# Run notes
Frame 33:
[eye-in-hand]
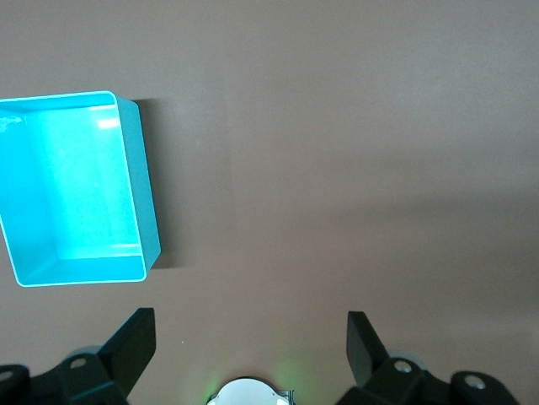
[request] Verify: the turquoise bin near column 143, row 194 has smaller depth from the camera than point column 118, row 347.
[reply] no
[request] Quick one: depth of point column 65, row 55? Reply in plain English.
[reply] It's roughly 0.582 m from the lens.
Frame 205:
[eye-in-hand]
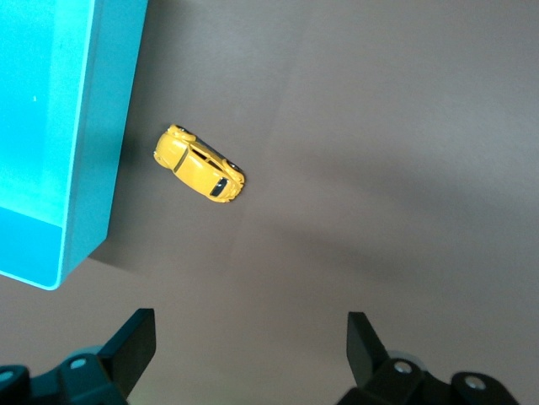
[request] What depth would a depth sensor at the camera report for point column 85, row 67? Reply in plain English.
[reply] I'd say 0.264 m.
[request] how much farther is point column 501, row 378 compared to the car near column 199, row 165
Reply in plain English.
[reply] My estimate is 0.091 m.
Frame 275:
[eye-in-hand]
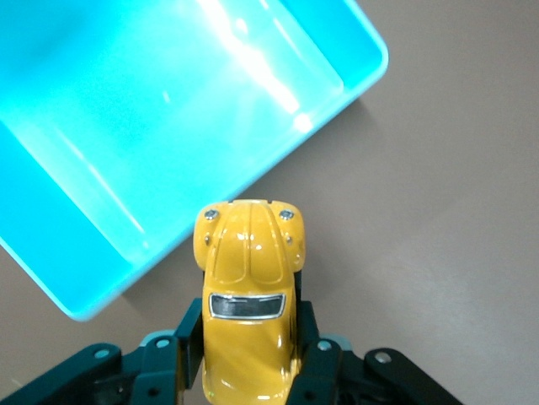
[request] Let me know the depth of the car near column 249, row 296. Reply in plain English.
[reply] Around 0.133 m.
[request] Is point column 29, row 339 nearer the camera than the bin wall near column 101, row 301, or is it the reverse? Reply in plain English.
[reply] Going with the bin wall near column 101, row 301.
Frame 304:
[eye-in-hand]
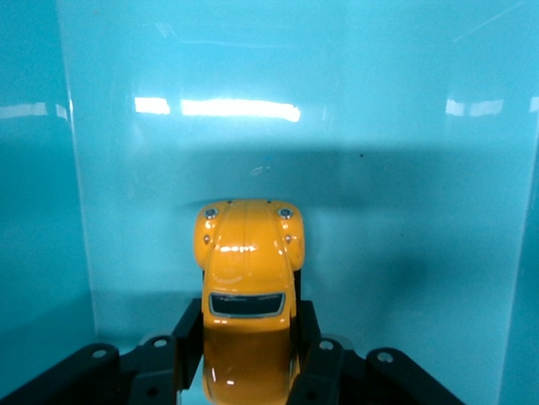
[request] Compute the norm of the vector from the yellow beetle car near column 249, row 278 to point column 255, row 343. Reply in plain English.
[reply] Best guess: 0.025 m.
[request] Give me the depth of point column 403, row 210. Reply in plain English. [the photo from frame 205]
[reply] Maybe 0.377 m.
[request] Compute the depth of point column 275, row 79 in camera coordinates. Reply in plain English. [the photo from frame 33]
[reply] About 0.581 m.
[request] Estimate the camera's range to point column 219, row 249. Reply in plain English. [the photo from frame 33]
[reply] That's 0.662 m.
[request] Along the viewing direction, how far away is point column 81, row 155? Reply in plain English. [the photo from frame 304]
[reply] Somewhere near 0.158 m.
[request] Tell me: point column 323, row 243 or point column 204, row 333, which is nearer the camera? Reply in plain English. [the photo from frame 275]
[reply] Closer: point column 204, row 333
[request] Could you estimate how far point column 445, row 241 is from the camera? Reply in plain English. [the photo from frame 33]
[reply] 0.644 m from the camera.
